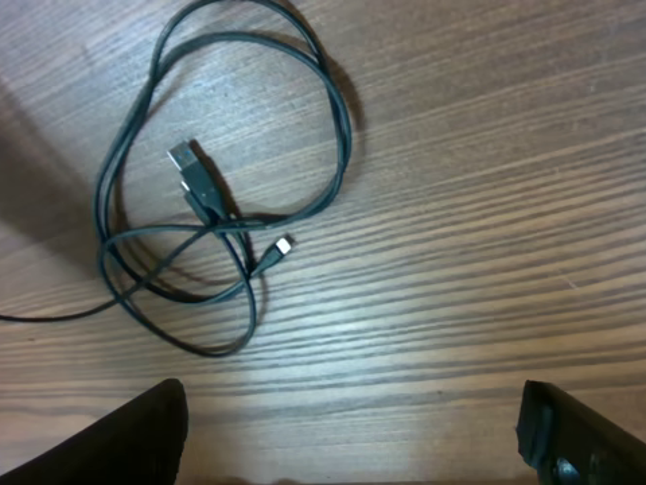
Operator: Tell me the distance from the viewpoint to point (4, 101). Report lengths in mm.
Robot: 292 millimetres
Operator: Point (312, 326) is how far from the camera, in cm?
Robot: 29.0 centimetres
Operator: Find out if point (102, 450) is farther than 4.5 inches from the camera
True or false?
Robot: false
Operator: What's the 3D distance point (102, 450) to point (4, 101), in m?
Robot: 0.306 metres
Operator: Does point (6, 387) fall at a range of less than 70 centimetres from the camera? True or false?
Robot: true
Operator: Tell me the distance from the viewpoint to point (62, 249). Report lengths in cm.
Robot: 33.5 centimetres
